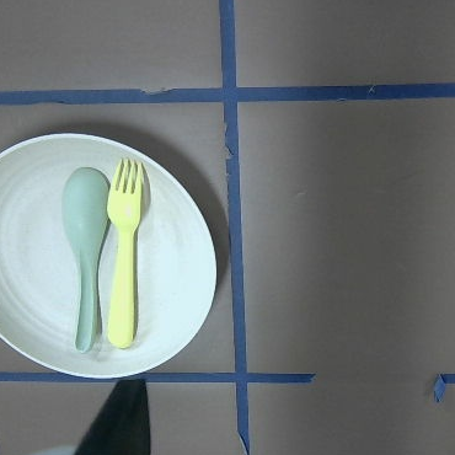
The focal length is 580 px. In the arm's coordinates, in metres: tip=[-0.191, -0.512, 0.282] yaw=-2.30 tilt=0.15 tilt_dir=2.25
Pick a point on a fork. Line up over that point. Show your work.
Fork: at (124, 201)
Where the gripper would land: (310, 169)
Offset right in the picture ~ -0.136 m
Offset up in the picture ~ -0.019 m
Picture right, in the arm's axes = (cos(yaw), sin(yaw)) = (cos(-2.30), sin(-2.30)) = (-0.666, -0.746)
Picture up, in the arm's axes = (-sin(yaw), cos(yaw)) = (0.746, -0.666)
Move = offset right * picture right + offset up * picture up = -0.136 * (-0.666, -0.746) + (-0.019) * (0.746, -0.666) = (0.076, 0.114) m
Goal = tip + move = (-0.191, -0.512) + (0.076, 0.114) = (-0.115, -0.398) m
Distance to move = sqrt(0.076**2 + 0.114**2) = 0.137 m
Already lined up (within 0.02 m)? 0.137 >= 0.02, so no
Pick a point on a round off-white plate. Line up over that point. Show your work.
Round off-white plate: at (15, 260)
Where the gripper would land: (310, 169)
Offset right in the picture ~ -0.236 m
Offset up in the picture ~ -0.070 m
Picture right, in the arm's axes = (cos(yaw), sin(yaw)) = (cos(-2.30), sin(-2.30)) = (-0.666, -0.746)
Picture up, in the arm's axes = (-sin(yaw), cos(yaw)) = (0.746, -0.666)
Move = offset right * picture right + offset up * picture up = -0.236 * (-0.666, -0.746) + (-0.070) * (0.746, -0.666) = (0.105, 0.223) m
Goal = tip + move = (-0.191, -0.512) + (0.105, 0.223) = (-0.086, -0.289) m
Distance to move = sqrt(0.105**2 + 0.223**2) = 0.246 m
Already lined up (within 0.02 m)? 0.246 >= 0.02, so no
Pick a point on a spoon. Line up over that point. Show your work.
Spoon: at (86, 191)
Where the gripper would land: (310, 169)
Offset right in the picture ~ -0.167 m
Offset up in the picture ~ -0.013 m
Picture right, in the arm's axes = (cos(yaw), sin(yaw)) = (cos(-2.30), sin(-2.30)) = (-0.666, -0.746)
Picture up, in the arm's axes = (-sin(yaw), cos(yaw)) = (0.746, -0.666)
Move = offset right * picture right + offset up * picture up = -0.167 * (-0.666, -0.746) + (-0.013) * (0.746, -0.666) = (0.102, 0.133) m
Goal = tip + move = (-0.191, -0.512) + (0.102, 0.133) = (-0.089, -0.379) m
Distance to move = sqrt(0.102**2 + 0.133**2) = 0.168 m
Already lined up (within 0.02 m)? 0.168 >= 0.02, so no
